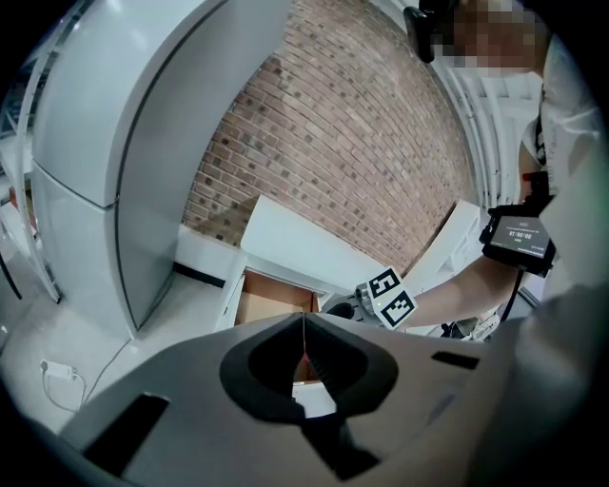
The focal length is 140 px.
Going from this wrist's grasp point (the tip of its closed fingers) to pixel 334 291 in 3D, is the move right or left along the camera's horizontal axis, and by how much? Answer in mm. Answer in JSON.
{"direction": "right", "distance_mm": 95}

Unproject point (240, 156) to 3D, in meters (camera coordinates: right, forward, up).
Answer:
(-0.348, 0.677, 0.479)

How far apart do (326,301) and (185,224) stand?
94.7cm

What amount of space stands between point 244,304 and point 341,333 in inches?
17.95

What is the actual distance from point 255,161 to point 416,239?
1.686 m

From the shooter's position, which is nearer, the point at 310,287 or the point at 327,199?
the point at 310,287

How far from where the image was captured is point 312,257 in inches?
18.19

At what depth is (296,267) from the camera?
0.339 meters

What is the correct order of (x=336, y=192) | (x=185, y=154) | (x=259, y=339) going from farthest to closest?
1. (x=336, y=192)
2. (x=185, y=154)
3. (x=259, y=339)

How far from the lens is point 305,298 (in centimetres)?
53.3

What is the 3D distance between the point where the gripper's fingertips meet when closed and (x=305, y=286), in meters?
0.374

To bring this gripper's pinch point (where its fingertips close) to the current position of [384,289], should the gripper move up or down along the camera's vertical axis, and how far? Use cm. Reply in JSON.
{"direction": "down", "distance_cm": 2.3}

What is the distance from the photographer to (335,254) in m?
0.652

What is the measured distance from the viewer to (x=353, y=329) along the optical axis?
0.076m

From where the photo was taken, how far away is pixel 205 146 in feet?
1.750

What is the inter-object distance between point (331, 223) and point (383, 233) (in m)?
0.547

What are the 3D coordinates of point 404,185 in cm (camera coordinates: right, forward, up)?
(83.3, 99.8, 48.8)

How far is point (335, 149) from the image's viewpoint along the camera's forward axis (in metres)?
0.772

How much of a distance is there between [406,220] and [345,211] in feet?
2.279

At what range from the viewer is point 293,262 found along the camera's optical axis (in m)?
0.350

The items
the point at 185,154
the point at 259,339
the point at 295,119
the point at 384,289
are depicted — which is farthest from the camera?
the point at 295,119

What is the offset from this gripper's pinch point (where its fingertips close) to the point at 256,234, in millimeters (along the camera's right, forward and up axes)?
(-127, 239, 77)

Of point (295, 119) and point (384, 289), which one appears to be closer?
point (384, 289)

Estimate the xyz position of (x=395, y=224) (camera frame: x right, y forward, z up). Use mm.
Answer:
(826, 1168, 180)

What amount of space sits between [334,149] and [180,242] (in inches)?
44.81

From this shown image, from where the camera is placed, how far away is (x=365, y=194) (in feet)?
3.165

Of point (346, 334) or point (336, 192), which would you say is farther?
point (336, 192)
